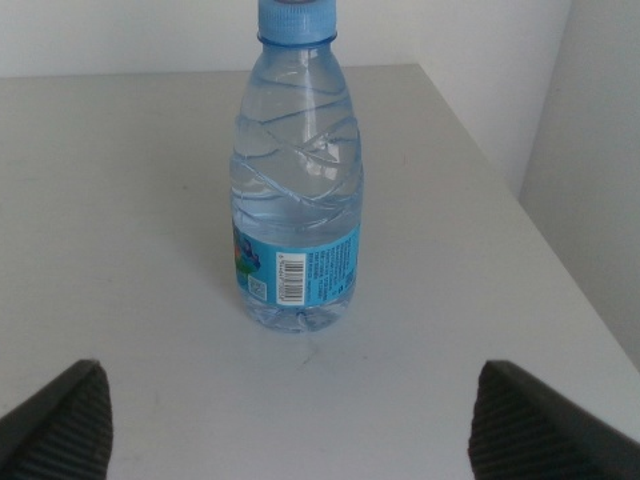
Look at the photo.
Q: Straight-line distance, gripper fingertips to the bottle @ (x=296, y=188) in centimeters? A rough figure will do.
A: 16 cm
